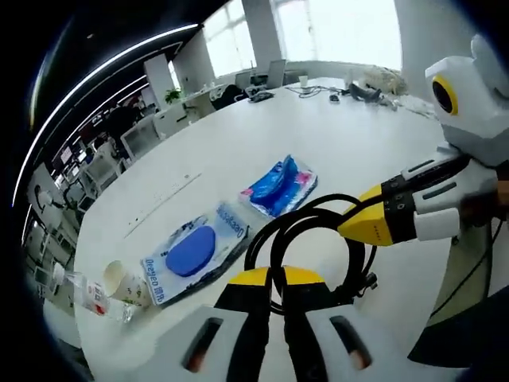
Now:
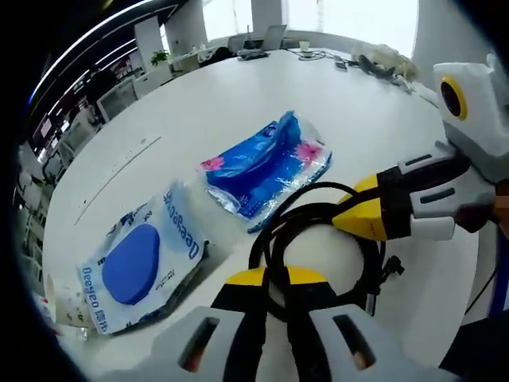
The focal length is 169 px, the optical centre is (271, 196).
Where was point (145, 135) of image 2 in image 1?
[186, 172]
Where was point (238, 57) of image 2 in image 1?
[248, 99]
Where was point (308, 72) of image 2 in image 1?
[307, 107]
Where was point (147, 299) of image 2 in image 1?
[205, 268]
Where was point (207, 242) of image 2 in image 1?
[248, 226]
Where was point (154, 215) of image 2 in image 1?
[210, 220]
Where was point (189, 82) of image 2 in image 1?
[211, 125]
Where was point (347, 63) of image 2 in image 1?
[341, 92]
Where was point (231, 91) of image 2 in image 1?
[249, 136]
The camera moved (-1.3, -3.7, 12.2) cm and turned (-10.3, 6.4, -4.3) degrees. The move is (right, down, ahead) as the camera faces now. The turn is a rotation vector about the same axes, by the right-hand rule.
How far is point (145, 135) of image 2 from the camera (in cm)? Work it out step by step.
Same point in image 1: (186, 172)
Lens distortion: too large to triangulate
Depth by eye ≈ 27.5 cm
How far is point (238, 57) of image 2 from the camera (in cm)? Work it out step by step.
Same point in image 1: (248, 99)
Lens distortion: too large to triangulate
Depth by eye ≈ 65.8 cm
